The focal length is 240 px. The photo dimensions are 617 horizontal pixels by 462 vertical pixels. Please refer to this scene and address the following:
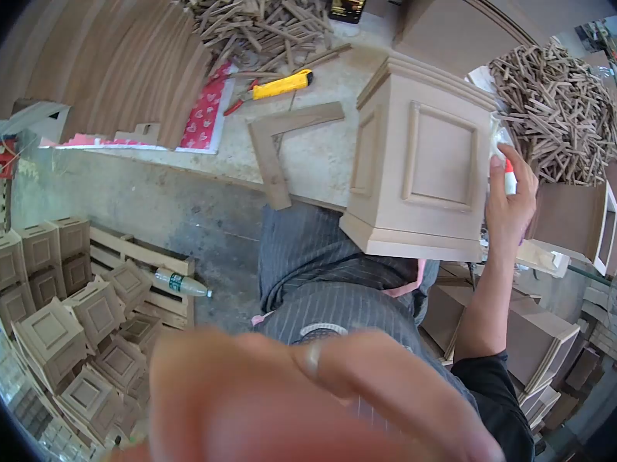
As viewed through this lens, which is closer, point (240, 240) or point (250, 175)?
point (250, 175)

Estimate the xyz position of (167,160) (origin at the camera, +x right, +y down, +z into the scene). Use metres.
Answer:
(-0.317, -0.154, 0.447)

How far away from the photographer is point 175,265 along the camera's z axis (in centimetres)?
105.4

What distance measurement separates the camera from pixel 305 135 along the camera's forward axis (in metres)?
0.457

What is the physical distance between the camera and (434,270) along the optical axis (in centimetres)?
49.8

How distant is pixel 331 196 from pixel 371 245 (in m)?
0.209

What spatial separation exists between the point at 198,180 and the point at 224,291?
601 millimetres

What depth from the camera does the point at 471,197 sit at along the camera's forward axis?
11.72 inches

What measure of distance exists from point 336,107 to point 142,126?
382 mm

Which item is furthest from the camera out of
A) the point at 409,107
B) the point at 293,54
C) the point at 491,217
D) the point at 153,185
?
the point at 153,185

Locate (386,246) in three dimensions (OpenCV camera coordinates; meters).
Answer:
(0.101, 0.021, 0.300)

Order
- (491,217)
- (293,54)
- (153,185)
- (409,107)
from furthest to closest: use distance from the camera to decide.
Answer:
(153,185)
(293,54)
(409,107)
(491,217)

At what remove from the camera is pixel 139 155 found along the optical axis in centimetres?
43.3

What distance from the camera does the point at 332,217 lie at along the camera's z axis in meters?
0.509

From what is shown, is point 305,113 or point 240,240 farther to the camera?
point 240,240

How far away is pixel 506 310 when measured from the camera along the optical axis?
247 mm

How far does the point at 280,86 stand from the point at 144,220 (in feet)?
3.644

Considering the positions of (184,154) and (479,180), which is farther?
(184,154)

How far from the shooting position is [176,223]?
1117 millimetres

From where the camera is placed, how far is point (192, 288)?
1087mm

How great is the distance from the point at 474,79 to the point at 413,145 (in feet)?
1.565

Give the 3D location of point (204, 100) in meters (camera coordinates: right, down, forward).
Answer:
(-0.232, -0.283, 0.429)

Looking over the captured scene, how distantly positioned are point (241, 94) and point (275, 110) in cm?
8.2
